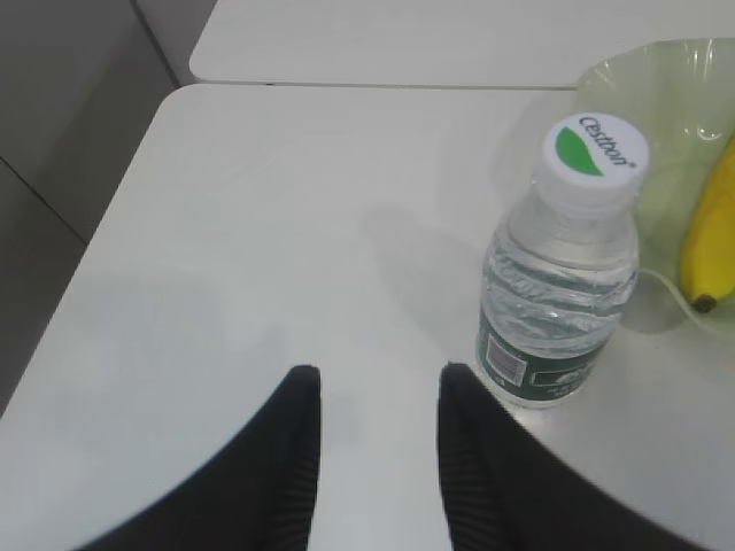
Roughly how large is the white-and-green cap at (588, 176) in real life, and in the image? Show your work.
True size ≈ 3.3 cm
Edges: (577, 216), (607, 115)
Size in the image = √((607 - 577)² + (216 - 115)²) = 105 px
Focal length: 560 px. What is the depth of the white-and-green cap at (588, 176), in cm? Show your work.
Depth = focal length × true size / size in the image = 560 × 3.3 / 105 = 17.6 cm
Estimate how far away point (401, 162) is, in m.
0.417
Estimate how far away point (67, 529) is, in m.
0.300
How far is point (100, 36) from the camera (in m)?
1.106
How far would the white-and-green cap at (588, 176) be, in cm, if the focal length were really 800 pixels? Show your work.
Depth = focal length × true size / size in the image = 800 × 3.3 / 105 = 25.1 cm
